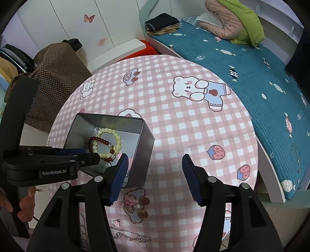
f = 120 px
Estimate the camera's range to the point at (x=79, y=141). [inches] About 8.1 inches from the camera.
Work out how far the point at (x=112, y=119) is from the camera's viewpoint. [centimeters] 18.1 centimeters from the camera.
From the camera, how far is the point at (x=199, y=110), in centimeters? Roughly 22.0 centimeters.
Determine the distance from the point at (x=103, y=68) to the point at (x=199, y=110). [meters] Best guess: 0.340 meters.
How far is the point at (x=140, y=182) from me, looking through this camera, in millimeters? It's roughly 165 millimeters from the lens.
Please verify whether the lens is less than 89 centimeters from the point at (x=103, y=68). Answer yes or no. yes
